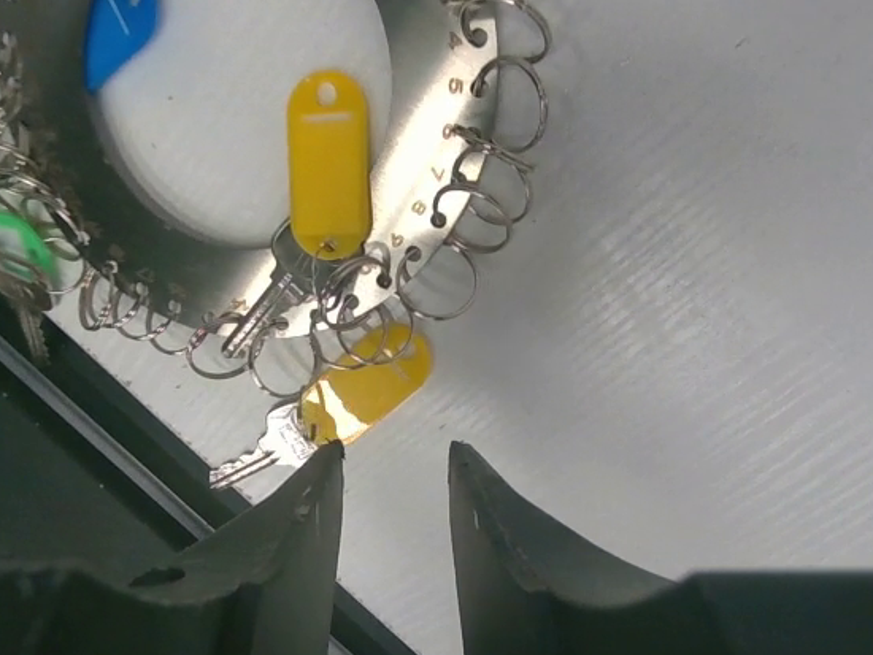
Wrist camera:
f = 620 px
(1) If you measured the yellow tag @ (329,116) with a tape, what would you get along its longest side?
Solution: 49 mm
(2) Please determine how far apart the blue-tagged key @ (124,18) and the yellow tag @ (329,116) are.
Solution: 62 mm
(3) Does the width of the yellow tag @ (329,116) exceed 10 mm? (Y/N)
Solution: Y
